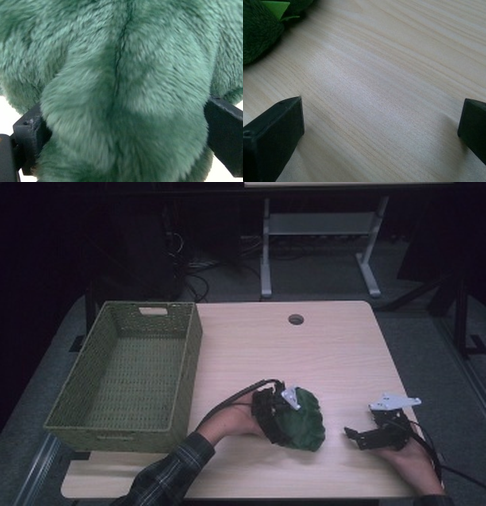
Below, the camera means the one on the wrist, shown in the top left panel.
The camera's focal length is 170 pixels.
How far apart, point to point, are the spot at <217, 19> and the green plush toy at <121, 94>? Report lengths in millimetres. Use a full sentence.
The spot at <217, 19> and the green plush toy at <121, 94> sit about 59 millimeters from each other.
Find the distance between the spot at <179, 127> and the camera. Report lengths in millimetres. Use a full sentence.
The photo places the spot at <179, 127> at a depth of 74 millimeters.
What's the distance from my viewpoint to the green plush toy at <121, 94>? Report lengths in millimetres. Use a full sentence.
The range from the camera to the green plush toy at <121, 94> is 72 millimeters.
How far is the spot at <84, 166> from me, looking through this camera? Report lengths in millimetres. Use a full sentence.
The distance from the camera to the spot at <84, 166> is 67 millimeters.
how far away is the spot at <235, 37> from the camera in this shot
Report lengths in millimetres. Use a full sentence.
Seen from the camera, the spot at <235, 37> lies at a depth of 86 millimeters.
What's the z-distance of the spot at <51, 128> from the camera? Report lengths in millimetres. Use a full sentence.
From the viewpoint of this photo, the spot at <51, 128> is 69 millimeters away.
